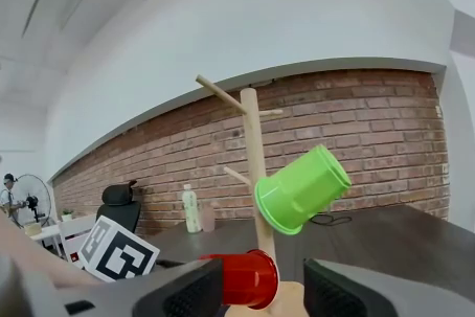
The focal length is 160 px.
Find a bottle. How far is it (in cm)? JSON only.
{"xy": [188, 196], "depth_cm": 66.1}
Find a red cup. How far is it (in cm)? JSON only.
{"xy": [249, 275], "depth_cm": 14.5}
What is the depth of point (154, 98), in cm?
73.9
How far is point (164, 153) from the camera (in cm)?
91.0
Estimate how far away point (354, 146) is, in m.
0.660
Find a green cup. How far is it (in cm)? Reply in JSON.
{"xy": [288, 197], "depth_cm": 14.0}
